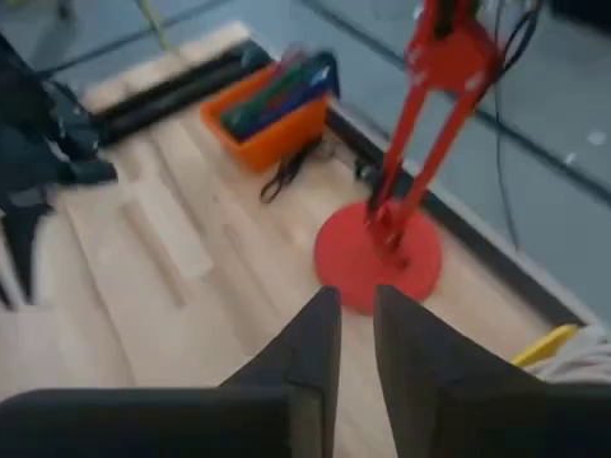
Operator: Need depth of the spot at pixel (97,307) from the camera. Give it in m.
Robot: 0.500
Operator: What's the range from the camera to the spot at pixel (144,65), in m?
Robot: 0.781
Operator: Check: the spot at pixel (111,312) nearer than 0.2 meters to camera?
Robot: No.
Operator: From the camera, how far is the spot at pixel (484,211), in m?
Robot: 1.510
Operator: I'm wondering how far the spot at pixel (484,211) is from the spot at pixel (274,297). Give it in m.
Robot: 1.255
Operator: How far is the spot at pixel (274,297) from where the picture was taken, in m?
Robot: 0.478
